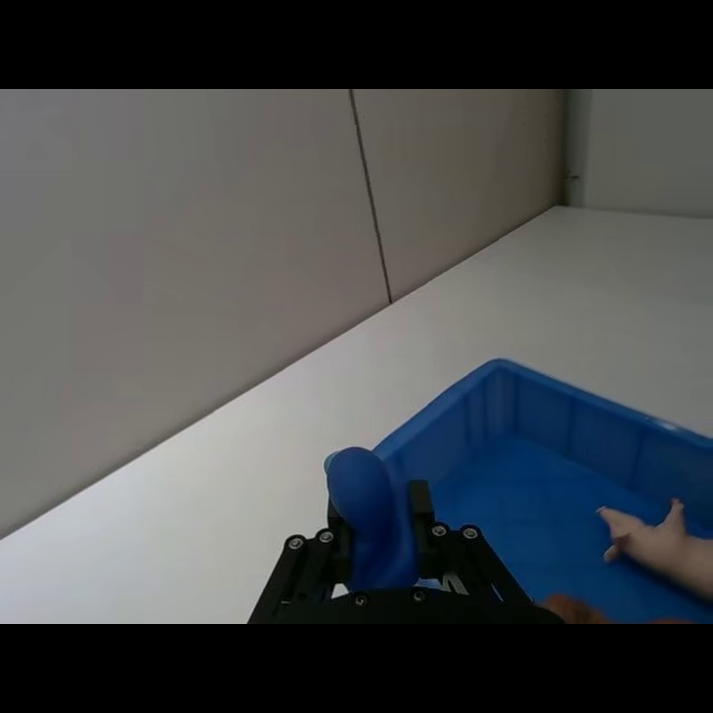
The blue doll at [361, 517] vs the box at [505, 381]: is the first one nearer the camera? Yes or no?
Yes.
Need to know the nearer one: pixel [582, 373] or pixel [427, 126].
The nearer one is pixel [582, 373].
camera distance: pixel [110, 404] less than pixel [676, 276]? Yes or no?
Yes.
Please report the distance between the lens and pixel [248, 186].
Depth: 44.7 centimeters.
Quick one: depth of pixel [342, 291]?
Looks like 56.7 centimeters.
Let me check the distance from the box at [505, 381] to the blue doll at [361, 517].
The distance is about 23.0 centimeters.
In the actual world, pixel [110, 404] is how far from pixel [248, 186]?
Close to 25.7 centimeters.
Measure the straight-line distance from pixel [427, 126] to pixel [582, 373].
Around 36.6 centimeters, point to point.
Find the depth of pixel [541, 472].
It's 33.3 centimeters away.
